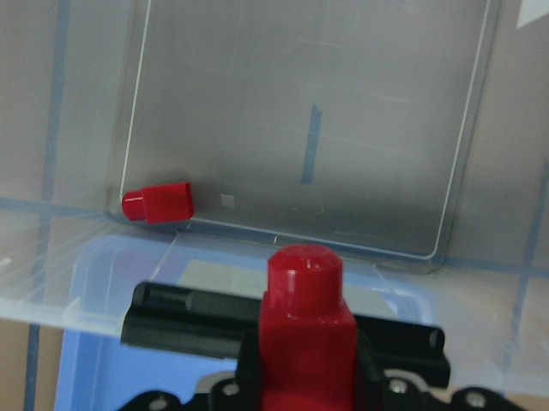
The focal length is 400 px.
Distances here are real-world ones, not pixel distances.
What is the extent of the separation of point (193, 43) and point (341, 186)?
189 mm

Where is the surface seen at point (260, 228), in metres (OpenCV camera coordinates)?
(-0.017, 0.022, 0.377)

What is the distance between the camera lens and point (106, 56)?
35.1cm

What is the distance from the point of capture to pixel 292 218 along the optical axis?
37.9cm

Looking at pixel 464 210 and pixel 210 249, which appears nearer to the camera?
pixel 210 249

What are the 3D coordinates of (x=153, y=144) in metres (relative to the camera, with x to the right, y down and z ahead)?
(-0.113, -0.056, 0.363)

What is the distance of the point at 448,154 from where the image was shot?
0.385 m

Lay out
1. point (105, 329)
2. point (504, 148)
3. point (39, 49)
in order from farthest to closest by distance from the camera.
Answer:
point (504, 148)
point (39, 49)
point (105, 329)

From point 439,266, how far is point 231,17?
0.310 metres

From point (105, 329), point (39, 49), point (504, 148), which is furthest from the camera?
point (504, 148)

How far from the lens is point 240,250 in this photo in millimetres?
365

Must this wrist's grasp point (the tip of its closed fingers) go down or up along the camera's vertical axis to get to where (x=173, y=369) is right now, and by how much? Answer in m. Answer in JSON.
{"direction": "down", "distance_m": 0.104}

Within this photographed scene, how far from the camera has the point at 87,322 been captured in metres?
0.211

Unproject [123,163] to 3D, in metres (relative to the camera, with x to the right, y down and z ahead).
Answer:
(-0.142, -0.038, 0.362)

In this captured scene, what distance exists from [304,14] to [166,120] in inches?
6.22

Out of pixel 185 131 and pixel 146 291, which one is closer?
pixel 146 291

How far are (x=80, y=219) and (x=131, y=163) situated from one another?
6.8cm

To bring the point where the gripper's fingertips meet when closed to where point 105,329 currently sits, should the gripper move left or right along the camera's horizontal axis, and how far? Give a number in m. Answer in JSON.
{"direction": "left", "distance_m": 0.104}

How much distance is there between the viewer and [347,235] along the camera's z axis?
1.262 ft

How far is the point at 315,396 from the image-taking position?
0.129 metres

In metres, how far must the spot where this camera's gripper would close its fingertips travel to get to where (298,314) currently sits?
0.037

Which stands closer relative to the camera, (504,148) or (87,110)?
(87,110)

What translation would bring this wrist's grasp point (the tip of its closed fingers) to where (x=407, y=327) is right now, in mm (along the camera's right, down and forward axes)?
(61, 11, 64)

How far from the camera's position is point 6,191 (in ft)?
1.175

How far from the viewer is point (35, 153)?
35.6 cm

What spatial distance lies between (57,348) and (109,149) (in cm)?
20.0

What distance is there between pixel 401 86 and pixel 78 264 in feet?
1.029
